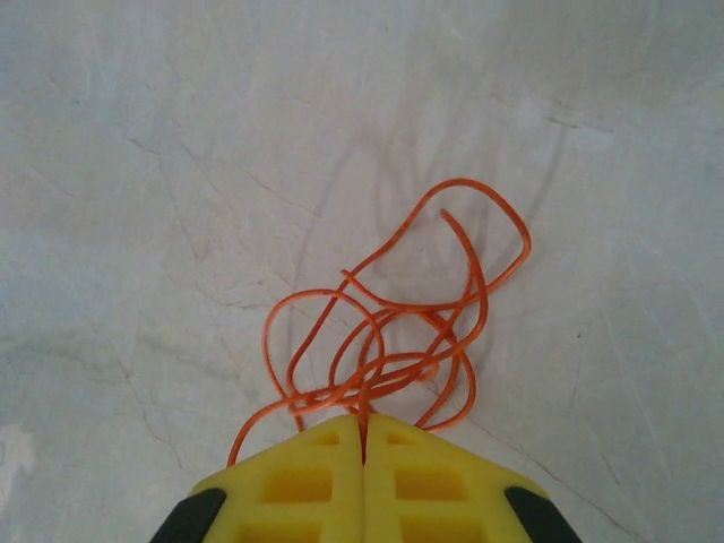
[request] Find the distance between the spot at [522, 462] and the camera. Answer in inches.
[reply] 4 inches.
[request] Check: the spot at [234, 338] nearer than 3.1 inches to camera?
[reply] Nope.
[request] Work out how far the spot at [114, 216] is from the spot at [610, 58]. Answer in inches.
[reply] 8 inches.
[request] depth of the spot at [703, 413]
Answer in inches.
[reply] 4 inches.
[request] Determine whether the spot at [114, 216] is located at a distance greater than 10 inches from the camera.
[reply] Nope.
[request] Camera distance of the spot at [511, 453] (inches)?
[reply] 4 inches.
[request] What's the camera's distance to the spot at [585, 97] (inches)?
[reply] 4 inches.
